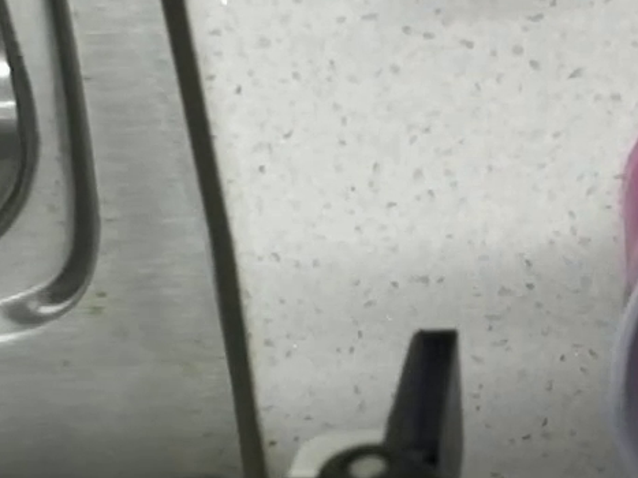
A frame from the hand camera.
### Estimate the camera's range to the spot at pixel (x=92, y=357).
13.0 inches

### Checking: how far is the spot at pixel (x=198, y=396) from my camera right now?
13.0 inches

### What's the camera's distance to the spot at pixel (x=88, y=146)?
12.1 inches

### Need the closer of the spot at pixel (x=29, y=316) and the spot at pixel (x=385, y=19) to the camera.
the spot at pixel (x=385, y=19)

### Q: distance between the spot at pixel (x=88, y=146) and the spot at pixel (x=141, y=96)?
0.9 inches

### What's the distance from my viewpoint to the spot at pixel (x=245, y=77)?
11.6 inches

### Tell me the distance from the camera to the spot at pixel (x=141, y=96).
11.8 inches

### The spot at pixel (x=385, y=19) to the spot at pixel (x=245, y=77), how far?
1.7 inches

